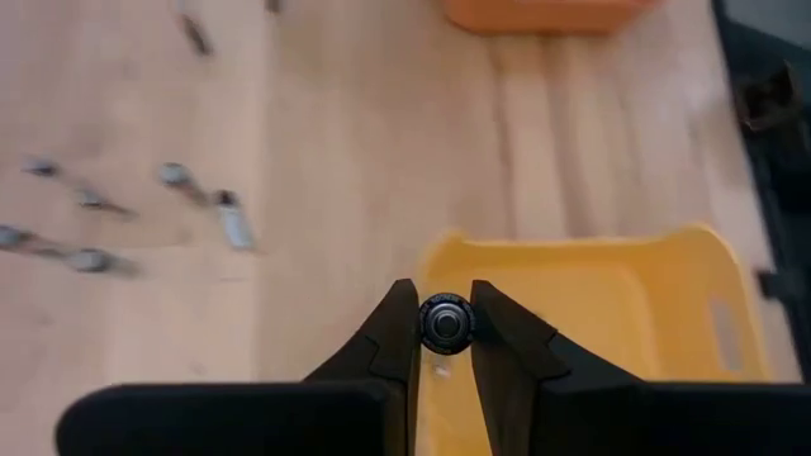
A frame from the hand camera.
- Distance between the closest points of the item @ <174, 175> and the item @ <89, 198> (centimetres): 3.5
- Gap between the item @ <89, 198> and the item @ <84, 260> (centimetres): 2.7
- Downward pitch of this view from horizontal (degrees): 74
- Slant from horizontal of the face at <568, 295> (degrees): 0
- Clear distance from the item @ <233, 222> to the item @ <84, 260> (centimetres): 6.3
